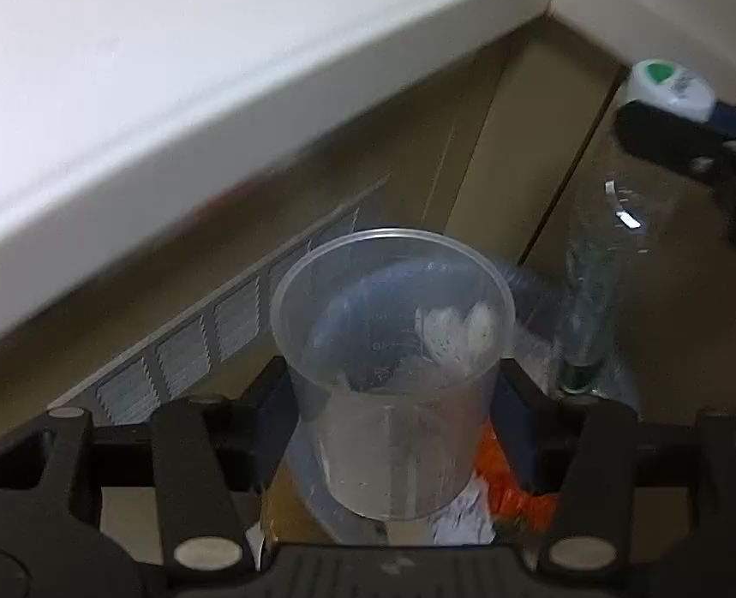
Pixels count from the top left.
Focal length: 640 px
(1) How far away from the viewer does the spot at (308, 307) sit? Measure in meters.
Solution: about 0.15 m
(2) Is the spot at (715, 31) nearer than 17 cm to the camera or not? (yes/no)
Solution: no
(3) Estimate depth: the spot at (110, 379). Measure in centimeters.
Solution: about 28 cm
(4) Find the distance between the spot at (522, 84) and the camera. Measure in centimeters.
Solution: about 38 cm
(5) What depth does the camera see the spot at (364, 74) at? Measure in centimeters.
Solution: about 22 cm
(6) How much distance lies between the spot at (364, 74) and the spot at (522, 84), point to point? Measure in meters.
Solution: about 0.19 m
